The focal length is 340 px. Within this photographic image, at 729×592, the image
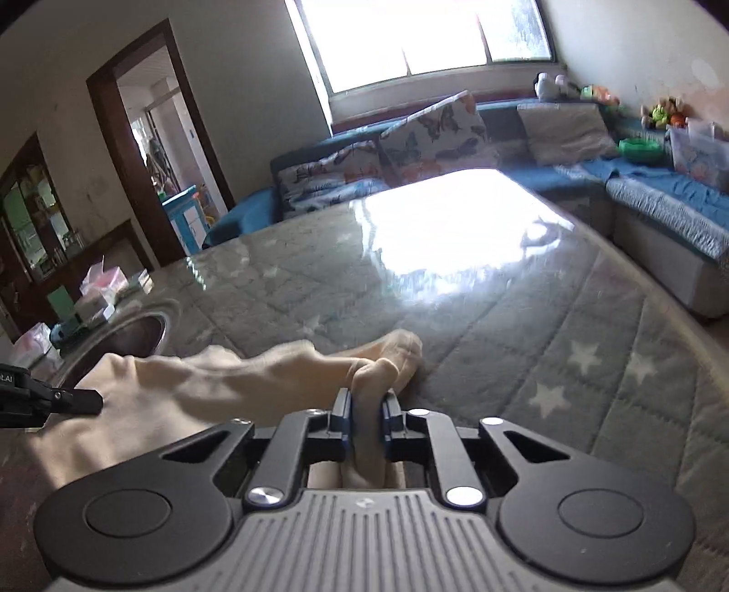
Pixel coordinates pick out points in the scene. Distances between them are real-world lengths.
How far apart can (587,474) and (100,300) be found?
722 mm

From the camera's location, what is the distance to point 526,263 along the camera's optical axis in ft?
0.848

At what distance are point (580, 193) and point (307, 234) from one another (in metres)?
1.365

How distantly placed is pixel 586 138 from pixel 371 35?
1802mm

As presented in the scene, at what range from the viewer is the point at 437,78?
2.077 meters

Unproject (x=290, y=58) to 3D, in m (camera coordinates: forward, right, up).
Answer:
(1.573, -0.466, 1.583)

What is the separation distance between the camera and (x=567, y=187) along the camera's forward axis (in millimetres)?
1232

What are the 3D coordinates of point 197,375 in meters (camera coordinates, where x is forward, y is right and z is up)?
(0.217, -0.121, -0.041)

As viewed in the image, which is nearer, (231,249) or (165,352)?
(165,352)

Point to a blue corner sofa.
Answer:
[661,201]

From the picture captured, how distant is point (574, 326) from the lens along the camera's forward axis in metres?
0.187

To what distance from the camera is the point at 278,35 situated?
4.814 feet

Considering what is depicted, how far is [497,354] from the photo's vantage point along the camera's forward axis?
0.191 m

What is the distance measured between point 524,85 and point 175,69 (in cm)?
259.3

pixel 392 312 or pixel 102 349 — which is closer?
pixel 392 312

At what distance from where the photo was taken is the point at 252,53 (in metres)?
1.524

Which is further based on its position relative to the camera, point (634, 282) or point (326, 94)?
point (326, 94)

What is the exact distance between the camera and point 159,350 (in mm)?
320
